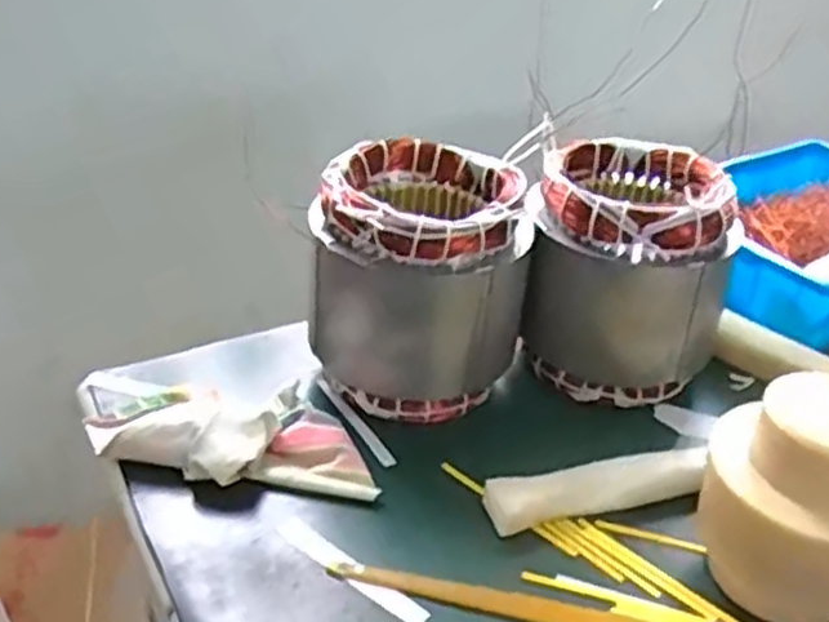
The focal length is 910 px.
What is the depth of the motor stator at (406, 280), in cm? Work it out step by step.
Endpoints: (420, 139), (420, 424)
Real size ≈ 20.8 cm
Size in the image = 424 - 139 = 285 px
Depth = focal length × real size / size in the image = 910 × 20.8 / 285 = 66.4 cm
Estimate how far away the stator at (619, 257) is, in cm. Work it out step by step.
Endpoints: (624, 138), (624, 408)
Real size ≈ 20.7 cm
Size in the image = 408 - 138 = 270 px
Depth = focal length × real size / size in the image = 910 × 20.7 / 270 = 69.8 cm
